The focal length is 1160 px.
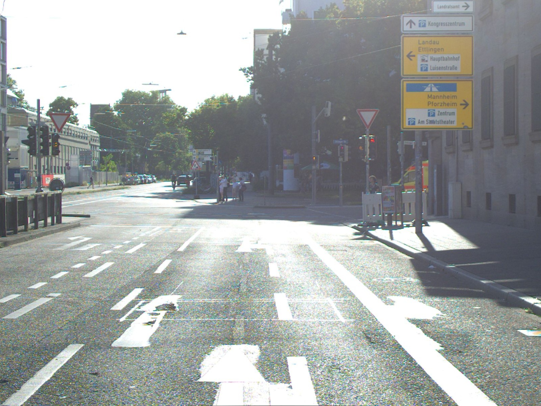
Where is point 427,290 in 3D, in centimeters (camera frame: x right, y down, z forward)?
(218, 120, 1605)

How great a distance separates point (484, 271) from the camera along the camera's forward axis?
60.8ft

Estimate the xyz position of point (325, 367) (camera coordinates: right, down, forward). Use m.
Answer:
(0.45, 1.33, 9.42)

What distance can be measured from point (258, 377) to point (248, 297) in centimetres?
605

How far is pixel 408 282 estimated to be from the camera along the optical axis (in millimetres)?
17264

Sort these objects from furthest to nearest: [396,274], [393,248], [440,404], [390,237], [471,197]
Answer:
1. [471,197]
2. [390,237]
3. [393,248]
4. [396,274]
5. [440,404]

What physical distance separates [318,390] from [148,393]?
1223mm

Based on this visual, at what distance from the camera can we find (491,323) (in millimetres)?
12462

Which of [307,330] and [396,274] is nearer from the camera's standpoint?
[307,330]

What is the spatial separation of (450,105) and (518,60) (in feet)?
9.34

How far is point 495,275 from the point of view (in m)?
17.7

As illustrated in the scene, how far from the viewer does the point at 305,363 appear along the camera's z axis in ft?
31.6

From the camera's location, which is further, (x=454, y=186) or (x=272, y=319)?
(x=454, y=186)

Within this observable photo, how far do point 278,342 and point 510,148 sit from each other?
24847 millimetres

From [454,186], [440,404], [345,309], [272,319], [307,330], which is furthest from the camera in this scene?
[454,186]

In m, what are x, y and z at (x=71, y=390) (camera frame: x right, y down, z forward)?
(-1.43, 1.34, 8.34)

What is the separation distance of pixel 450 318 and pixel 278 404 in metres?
5.42

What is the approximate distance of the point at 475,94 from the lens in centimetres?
3182

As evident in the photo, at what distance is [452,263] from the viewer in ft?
67.4

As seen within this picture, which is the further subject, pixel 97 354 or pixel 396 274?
pixel 396 274

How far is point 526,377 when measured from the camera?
9099 mm

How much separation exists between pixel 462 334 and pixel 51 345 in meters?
4.04

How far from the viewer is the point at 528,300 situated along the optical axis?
1451 cm
